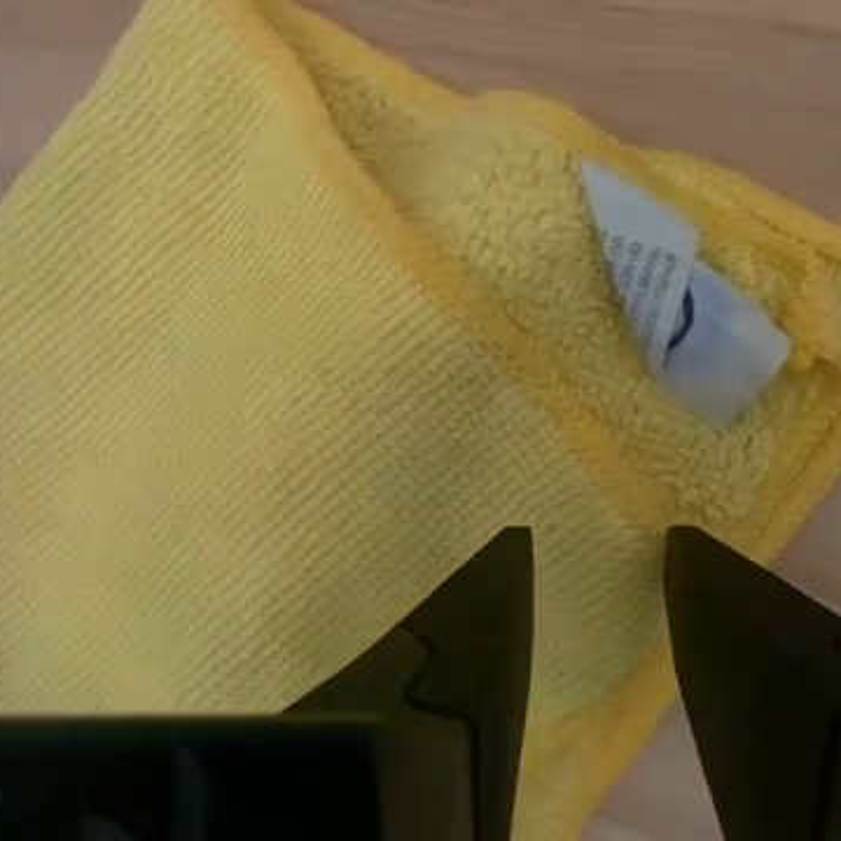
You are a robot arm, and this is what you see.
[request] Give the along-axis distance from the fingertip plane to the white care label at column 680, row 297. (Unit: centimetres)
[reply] Approx. 1.5 centimetres.
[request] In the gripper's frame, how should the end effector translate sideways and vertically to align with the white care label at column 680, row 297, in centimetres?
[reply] You'd move 1.1 centimetres to the right and 3.4 centimetres up.
